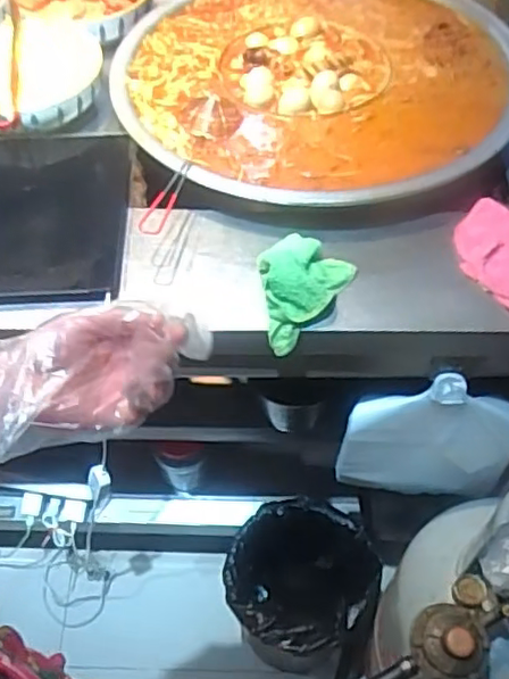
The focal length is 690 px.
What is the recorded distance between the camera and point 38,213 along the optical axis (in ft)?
2.89

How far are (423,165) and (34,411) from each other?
26.42 inches

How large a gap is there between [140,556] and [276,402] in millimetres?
604

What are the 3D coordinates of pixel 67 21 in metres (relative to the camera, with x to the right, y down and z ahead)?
(-0.293, -0.496, 1.081)

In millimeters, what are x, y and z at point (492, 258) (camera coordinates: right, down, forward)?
(277, -93, 825)

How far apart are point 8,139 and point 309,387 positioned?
54.4 centimetres

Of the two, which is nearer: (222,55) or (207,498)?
(222,55)

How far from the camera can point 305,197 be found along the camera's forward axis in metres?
0.84

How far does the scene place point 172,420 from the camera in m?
1.08

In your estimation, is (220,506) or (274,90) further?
(220,506)

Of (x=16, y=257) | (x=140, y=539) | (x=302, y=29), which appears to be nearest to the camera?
(x=16, y=257)

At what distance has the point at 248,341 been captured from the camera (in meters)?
0.79

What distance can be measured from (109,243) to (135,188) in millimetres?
127

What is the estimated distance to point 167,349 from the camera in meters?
0.47

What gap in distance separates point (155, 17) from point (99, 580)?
1051 mm

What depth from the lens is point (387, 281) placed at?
2.716 feet

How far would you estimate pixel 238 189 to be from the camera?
86.8 centimetres

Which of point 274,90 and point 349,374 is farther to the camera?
point 274,90

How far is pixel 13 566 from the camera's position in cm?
137.2

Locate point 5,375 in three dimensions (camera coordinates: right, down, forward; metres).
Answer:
(-0.165, 0.024, 0.443)

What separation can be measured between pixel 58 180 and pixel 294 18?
46.2cm

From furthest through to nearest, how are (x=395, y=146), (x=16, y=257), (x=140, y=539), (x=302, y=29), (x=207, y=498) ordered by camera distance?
(x=140, y=539) → (x=207, y=498) → (x=302, y=29) → (x=395, y=146) → (x=16, y=257)

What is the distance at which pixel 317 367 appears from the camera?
842mm
